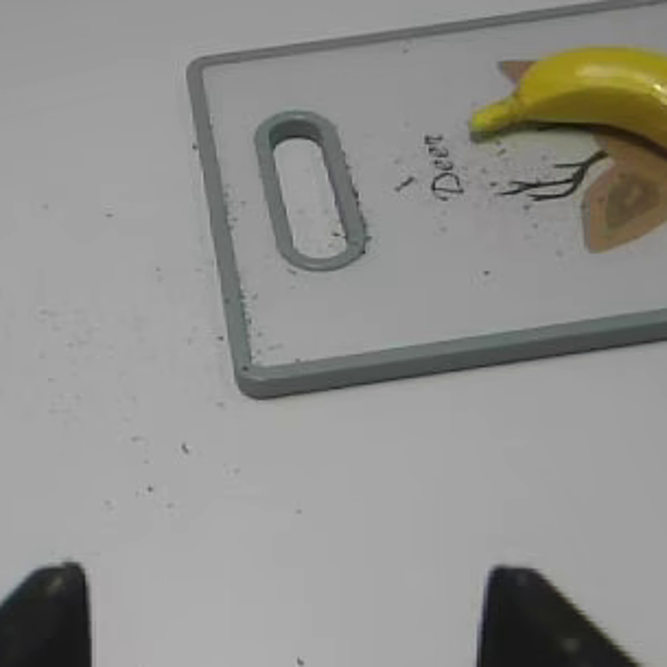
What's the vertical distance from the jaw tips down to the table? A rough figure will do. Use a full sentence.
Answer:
The fingertips are 22 centimetres off the table.
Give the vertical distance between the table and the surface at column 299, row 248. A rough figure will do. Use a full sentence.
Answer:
Measured up from the table, the surface at column 299, row 248 is at 0 centimetres.
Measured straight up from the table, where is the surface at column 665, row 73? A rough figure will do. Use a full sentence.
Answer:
Relative to the table, the height of the surface at column 665, row 73 is 4 centimetres.
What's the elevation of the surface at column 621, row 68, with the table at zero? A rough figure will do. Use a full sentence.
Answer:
Relative to the table, the height of the surface at column 621, row 68 is 4 centimetres.
